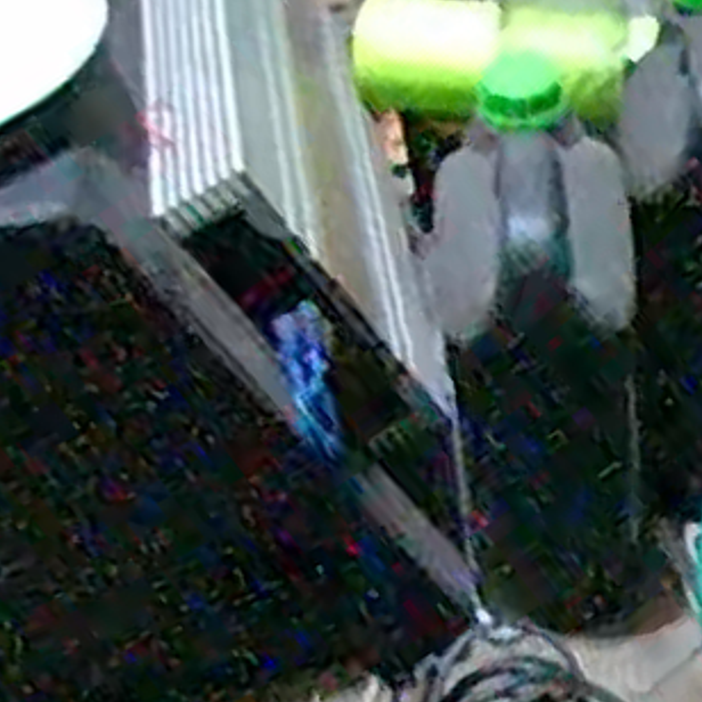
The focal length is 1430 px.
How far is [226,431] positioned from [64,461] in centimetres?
10.3

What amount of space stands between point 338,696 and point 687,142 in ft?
1.349

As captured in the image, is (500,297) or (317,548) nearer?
(500,297)

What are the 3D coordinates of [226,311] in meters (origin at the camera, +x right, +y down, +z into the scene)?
(-0.070, -0.022, 0.813)

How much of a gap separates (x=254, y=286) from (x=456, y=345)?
14.7cm

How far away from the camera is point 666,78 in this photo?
834 millimetres

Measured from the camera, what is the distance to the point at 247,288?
2.623 feet

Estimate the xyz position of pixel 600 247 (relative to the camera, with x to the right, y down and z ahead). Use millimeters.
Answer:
(151, -63, 860)

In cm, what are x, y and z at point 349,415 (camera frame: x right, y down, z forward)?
(-0.1, 4.1, 89.6)

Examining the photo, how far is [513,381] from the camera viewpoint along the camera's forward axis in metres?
0.910

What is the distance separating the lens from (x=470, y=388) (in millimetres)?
905

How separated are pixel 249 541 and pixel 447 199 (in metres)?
0.274

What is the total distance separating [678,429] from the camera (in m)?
0.947

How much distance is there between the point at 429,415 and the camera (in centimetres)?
91.0

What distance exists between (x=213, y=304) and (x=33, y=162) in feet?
0.486

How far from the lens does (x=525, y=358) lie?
0.897 meters

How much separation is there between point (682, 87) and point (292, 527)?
38.2 cm

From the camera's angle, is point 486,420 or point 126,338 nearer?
point 126,338

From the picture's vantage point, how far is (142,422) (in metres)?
0.883

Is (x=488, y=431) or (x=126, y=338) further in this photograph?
(x=488, y=431)

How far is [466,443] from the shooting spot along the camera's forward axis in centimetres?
93.6
